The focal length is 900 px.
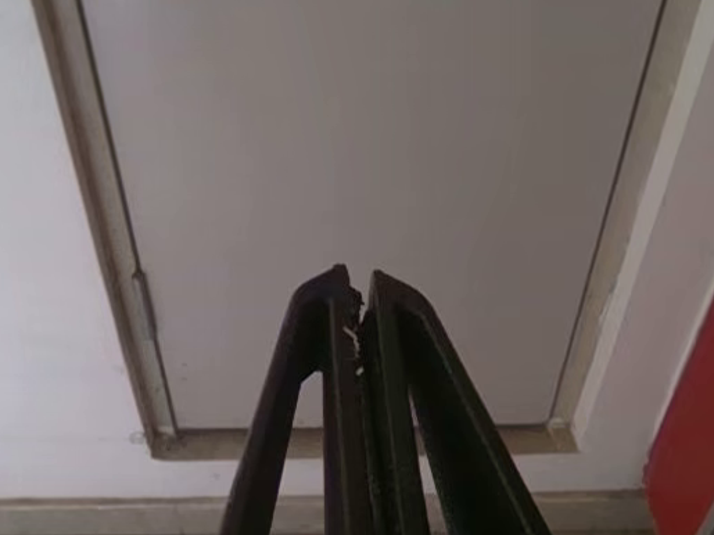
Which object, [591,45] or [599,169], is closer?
[591,45]

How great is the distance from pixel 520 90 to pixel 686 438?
47.0cm

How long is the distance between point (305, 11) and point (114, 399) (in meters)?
0.55

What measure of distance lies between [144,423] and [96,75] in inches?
19.03

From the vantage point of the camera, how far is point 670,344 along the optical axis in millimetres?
1061

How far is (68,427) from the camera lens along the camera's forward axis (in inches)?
44.52

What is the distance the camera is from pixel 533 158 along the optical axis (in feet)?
3.02

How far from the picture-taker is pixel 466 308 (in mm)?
1061

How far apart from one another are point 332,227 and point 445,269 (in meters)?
0.14

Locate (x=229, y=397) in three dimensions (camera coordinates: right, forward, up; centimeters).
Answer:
(-16.7, 115.1, -16.6)

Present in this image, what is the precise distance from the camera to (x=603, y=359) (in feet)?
3.57

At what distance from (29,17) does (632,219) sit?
0.62 meters

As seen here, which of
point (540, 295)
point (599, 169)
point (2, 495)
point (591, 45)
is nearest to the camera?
point (591, 45)

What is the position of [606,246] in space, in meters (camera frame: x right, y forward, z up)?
(0.263, 1.004, 0.021)

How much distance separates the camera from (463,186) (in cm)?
94.0

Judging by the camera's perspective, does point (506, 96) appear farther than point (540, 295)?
No

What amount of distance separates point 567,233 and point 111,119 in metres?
0.49

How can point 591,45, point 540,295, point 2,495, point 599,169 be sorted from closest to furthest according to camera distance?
point 591,45 → point 599,169 → point 540,295 → point 2,495

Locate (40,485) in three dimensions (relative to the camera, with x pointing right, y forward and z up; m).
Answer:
(-0.444, 1.218, -0.305)

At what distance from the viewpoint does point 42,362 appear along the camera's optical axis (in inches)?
41.14

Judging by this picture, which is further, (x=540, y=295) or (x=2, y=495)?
(x=2, y=495)

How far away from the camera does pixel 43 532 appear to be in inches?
50.19

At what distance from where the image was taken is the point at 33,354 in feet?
3.39
